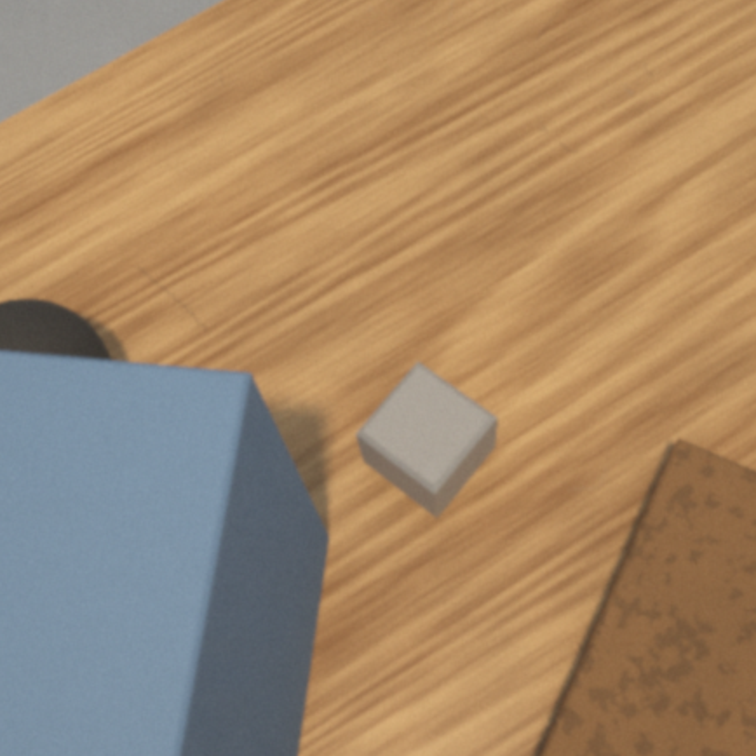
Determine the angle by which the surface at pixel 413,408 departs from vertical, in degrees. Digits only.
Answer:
90
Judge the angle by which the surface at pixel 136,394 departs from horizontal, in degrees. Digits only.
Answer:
0
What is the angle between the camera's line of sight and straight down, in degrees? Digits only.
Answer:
23
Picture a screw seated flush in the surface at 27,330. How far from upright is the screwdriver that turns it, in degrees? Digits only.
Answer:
24
